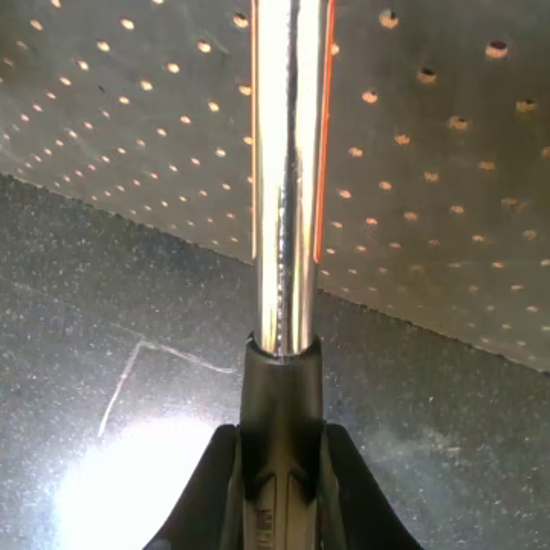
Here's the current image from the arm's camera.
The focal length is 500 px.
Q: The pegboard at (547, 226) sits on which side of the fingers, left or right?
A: Right
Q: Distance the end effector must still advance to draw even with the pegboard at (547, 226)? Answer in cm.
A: 7.9 centimetres
